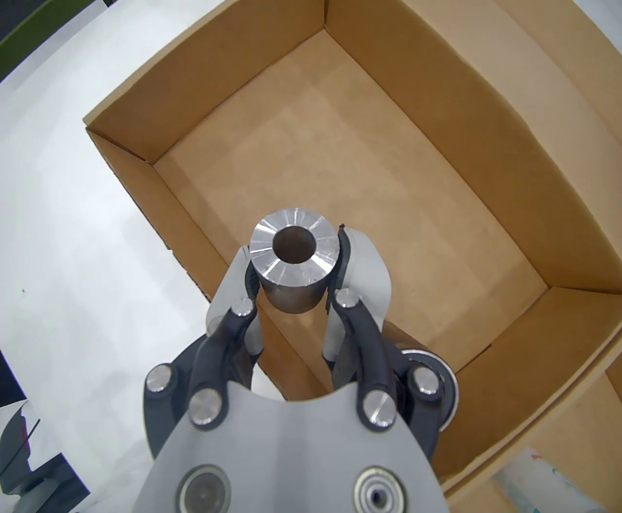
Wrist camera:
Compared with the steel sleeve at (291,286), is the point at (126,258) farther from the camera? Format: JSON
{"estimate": true}

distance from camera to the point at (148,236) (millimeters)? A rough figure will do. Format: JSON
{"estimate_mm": 205}

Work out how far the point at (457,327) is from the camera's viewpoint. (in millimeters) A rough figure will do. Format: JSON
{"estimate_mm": 184}

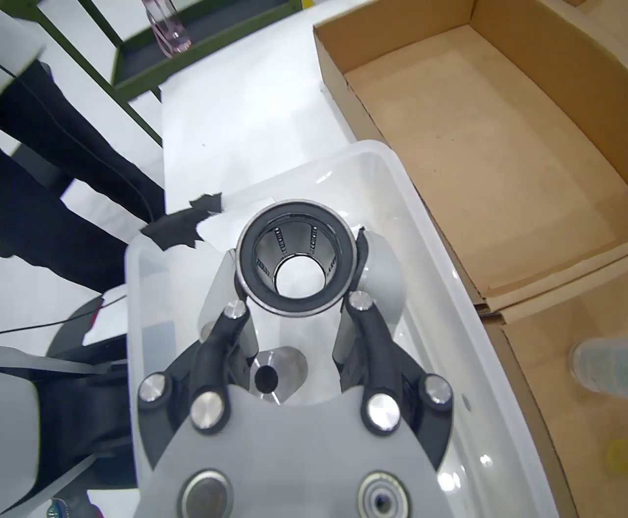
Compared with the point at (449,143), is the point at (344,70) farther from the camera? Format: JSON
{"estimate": true}

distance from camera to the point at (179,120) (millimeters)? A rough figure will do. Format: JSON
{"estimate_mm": 355}

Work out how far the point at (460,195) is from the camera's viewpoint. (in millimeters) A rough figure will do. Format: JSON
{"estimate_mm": 210}

